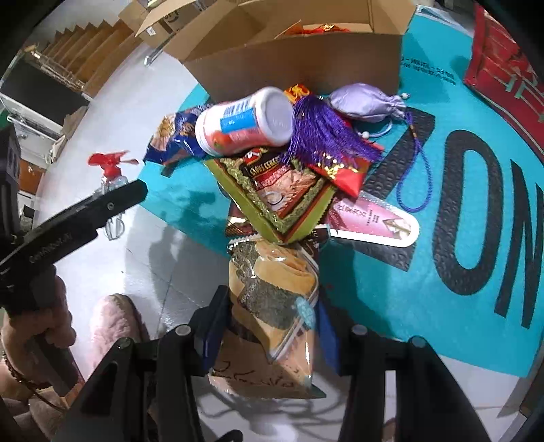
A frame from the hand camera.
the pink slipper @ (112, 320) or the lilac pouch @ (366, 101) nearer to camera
The lilac pouch
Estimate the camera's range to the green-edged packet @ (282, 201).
Roughly 141 mm
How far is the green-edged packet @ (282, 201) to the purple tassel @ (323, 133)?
Roughly 65 mm
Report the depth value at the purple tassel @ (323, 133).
Roughly 144 mm
